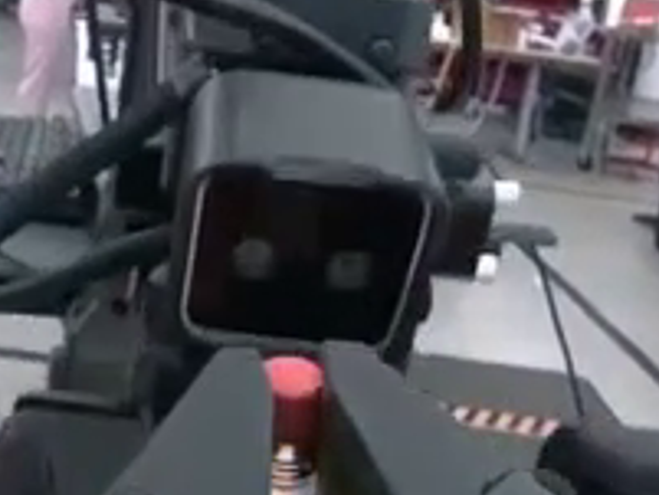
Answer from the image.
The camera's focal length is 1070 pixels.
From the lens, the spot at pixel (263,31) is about 25 centimetres away.
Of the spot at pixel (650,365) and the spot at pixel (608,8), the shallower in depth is the spot at pixel (650,365).
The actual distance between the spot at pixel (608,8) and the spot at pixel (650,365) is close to 213 centimetres.
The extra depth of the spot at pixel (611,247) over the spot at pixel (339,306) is 506 centimetres.
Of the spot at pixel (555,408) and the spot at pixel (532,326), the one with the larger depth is the spot at pixel (532,326).
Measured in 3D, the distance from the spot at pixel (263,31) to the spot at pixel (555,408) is 319 centimetres.
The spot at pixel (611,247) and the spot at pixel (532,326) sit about 142 centimetres from each other.
